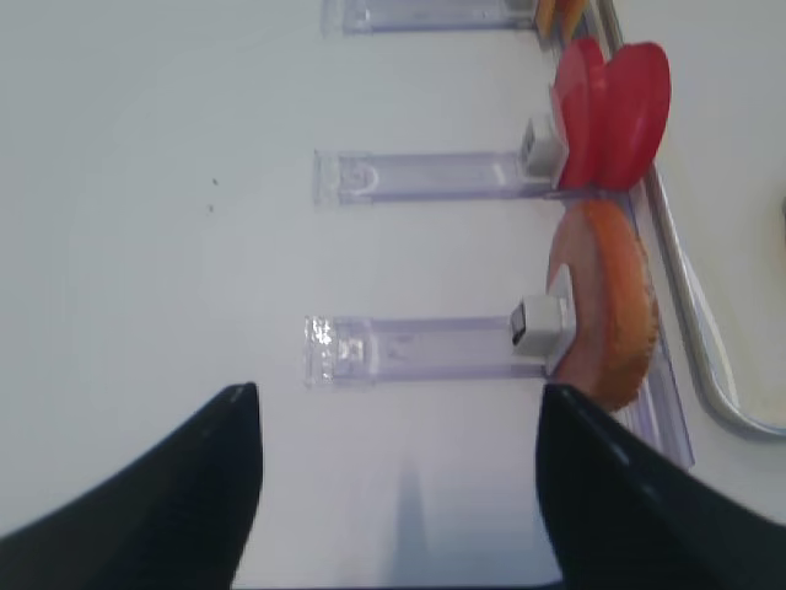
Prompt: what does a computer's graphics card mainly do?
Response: it mainly handles drawing the images that show up on the screen.

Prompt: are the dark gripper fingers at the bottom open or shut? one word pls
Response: open

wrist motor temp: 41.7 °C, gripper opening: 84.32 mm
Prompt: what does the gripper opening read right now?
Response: the gripper opening reads 84.32 mm.

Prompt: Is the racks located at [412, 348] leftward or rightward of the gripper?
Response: right

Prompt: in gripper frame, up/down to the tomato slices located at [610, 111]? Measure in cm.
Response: up 3.2 cm

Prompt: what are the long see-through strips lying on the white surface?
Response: they look like clear plastic rails or tracks.

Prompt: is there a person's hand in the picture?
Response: no, there's no person's hand in view.

